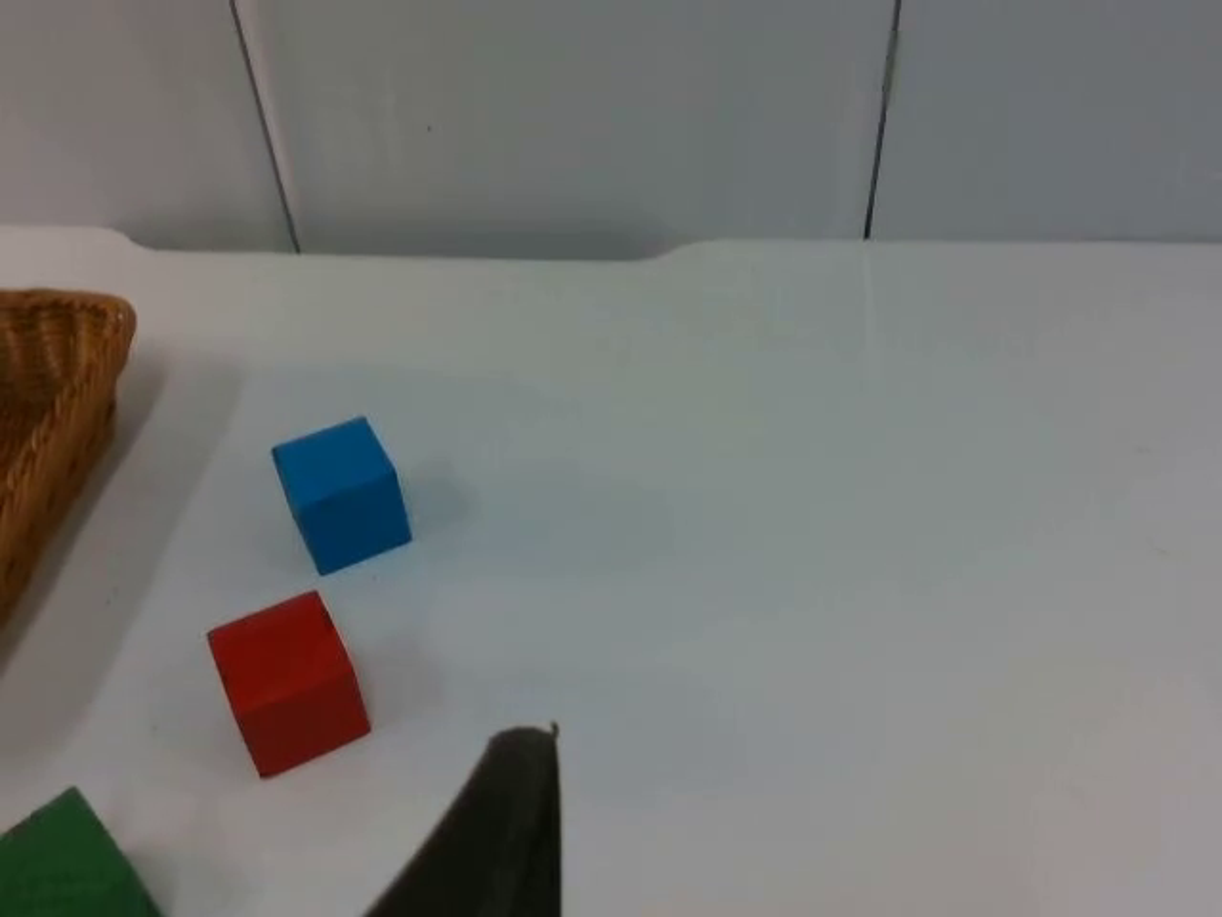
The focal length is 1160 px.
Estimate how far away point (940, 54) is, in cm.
69.7
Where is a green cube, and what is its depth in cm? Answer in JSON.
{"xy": [67, 864], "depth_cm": 42.5}
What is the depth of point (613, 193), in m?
0.78
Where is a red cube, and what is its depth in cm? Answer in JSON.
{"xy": [289, 682], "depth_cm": 47.9}
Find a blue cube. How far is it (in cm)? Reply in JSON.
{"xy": [344, 491], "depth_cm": 55.8}
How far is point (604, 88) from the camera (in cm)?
72.8
